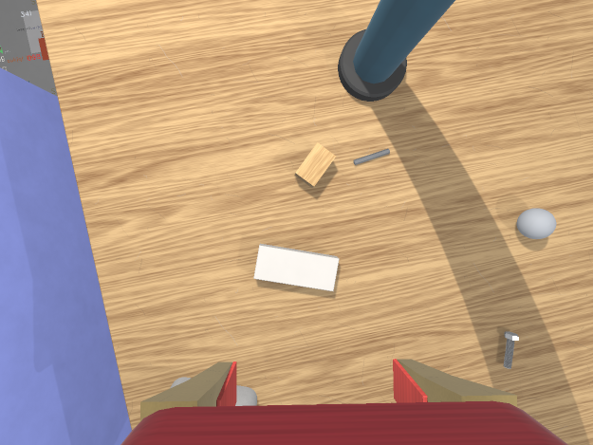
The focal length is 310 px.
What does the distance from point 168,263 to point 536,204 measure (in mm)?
530

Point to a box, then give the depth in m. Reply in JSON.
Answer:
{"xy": [296, 268], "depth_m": 0.409}

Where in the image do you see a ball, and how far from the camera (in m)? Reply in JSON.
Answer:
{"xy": [536, 223], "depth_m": 0.408}

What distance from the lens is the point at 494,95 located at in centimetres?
43.6

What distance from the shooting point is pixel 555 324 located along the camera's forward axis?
0.457m

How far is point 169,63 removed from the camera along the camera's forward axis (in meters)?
0.410

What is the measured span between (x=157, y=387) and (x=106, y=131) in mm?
358

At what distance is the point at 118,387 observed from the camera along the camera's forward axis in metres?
0.806

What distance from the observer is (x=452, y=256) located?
1.456 feet

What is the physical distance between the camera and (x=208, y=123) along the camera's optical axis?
0.417 m

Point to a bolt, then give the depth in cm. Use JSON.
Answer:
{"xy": [509, 348], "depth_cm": 44.3}

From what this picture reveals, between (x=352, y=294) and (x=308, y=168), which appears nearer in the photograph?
(x=308, y=168)

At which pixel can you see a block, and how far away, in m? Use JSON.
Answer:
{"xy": [315, 165], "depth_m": 0.400}

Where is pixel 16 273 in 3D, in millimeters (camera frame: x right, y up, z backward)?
(-520, -95, -570)

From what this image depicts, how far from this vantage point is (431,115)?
43.2 cm

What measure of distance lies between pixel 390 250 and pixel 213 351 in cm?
28.7

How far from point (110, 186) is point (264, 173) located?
20.8cm

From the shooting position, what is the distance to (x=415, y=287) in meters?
0.443

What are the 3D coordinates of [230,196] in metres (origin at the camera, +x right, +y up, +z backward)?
(-0.091, 0.036, -0.423)
